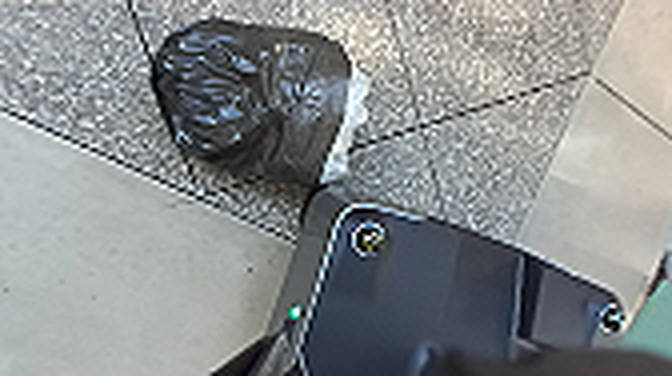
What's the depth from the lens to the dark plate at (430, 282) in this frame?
approximately 63.5 centimeters

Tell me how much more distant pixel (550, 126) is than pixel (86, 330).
approximately 32.9 centimeters

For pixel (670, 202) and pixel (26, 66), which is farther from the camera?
pixel (670, 202)

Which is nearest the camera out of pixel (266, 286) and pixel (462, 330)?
pixel (462, 330)

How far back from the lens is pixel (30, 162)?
approximately 67.5 centimeters

